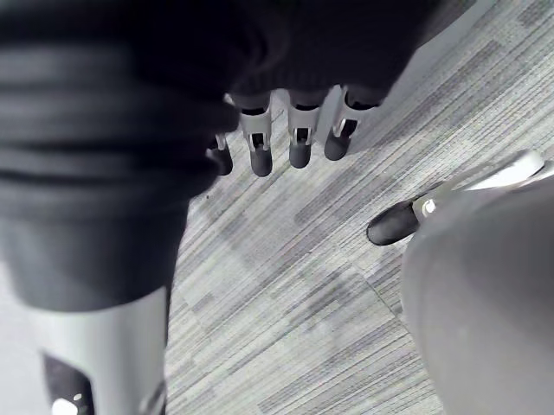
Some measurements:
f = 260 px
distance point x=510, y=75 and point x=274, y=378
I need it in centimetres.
approx 86.2 cm
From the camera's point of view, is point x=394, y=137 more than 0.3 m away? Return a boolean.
True
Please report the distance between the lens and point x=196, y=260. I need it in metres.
It's 0.756 m away.
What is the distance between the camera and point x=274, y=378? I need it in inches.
Around 27.6 in.
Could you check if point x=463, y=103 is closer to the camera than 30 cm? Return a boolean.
False
